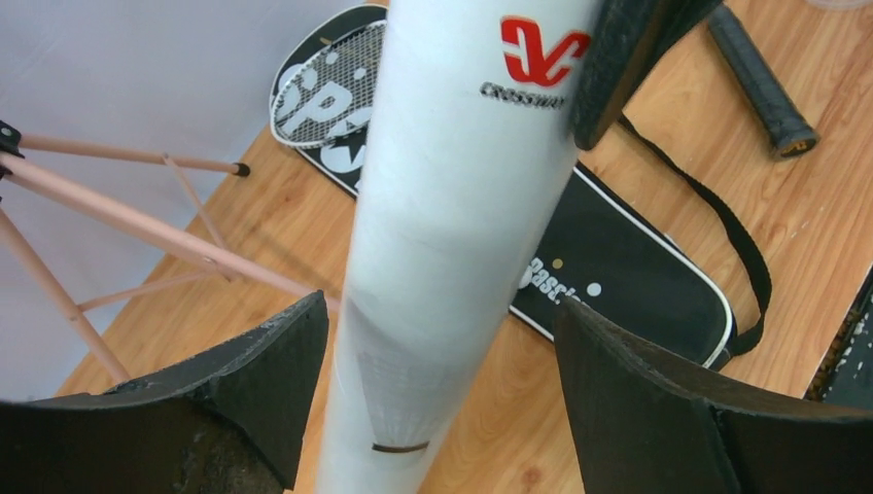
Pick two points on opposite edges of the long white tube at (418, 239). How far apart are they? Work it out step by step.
Real span ≈ 5.3 cm
Endpoints: (354, 229), (530, 257)
Span in pixels = √((530 - 354)² + (257 - 229)²) = 178 px
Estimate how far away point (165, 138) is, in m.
0.61
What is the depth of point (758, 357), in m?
0.30
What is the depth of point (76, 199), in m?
0.34
